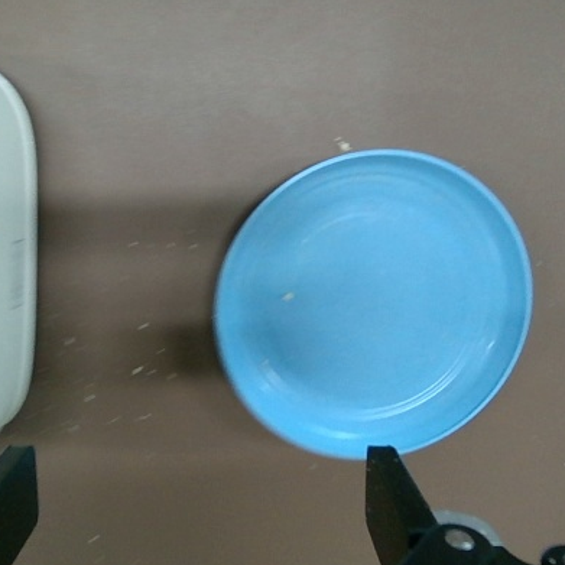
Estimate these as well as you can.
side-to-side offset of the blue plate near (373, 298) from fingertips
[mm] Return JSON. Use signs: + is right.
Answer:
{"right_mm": 97}
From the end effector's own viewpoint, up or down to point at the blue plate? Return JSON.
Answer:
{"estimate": "up"}
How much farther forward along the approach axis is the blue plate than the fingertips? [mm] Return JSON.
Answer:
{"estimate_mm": 202}
